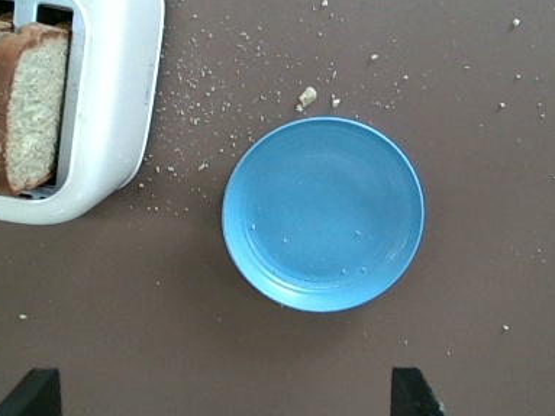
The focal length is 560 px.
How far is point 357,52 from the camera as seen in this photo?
53.5 centimetres

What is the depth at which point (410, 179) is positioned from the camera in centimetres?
54.4

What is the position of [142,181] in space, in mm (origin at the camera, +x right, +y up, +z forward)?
(-136, 27, 563)

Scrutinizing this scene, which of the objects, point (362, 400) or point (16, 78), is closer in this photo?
point (16, 78)

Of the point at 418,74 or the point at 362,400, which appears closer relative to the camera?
the point at 418,74

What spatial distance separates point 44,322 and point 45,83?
1.089ft

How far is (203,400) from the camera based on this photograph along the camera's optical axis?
0.627 metres

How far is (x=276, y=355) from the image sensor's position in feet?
2.017

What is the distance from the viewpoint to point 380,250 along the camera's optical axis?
575 mm

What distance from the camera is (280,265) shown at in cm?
58.3

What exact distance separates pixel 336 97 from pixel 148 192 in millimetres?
211

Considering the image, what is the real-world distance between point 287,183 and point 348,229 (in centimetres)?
7.9

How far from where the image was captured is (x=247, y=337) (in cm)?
60.9

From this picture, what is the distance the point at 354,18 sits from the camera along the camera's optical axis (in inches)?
20.71

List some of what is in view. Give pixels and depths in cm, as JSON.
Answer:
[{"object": "blue plate", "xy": [323, 215], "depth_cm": 57.0}]

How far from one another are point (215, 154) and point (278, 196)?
0.076 meters

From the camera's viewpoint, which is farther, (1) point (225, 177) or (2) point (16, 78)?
(1) point (225, 177)

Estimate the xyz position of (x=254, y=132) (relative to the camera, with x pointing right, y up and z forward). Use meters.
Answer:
(-0.023, 0.075, 0.552)
